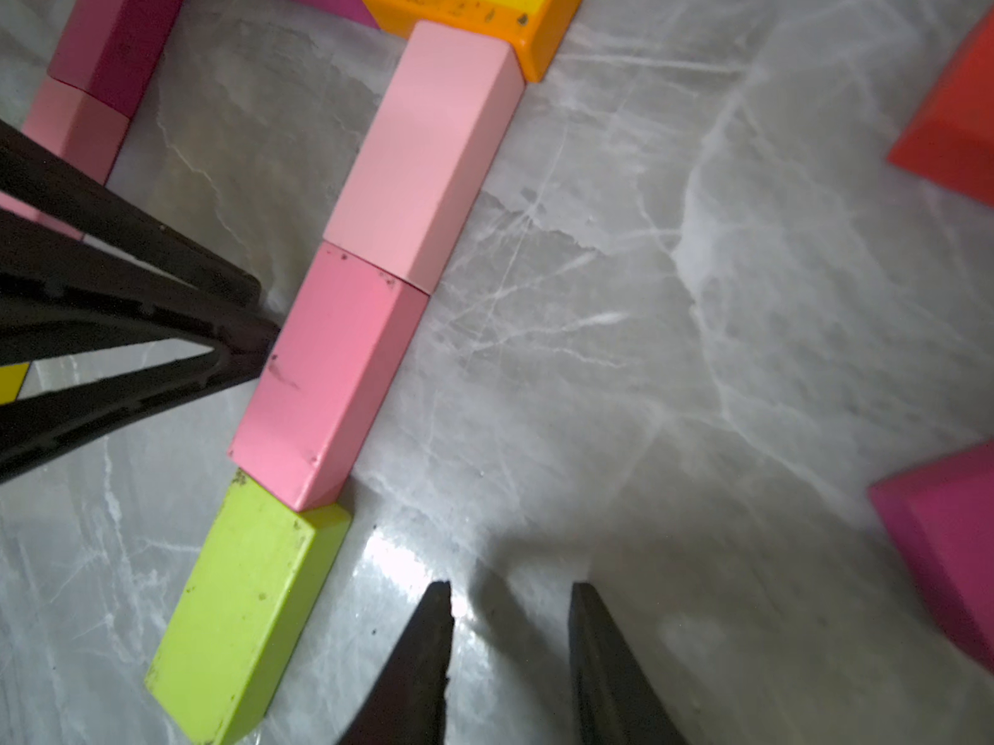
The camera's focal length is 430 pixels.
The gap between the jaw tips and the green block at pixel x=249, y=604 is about 7 centimetres.
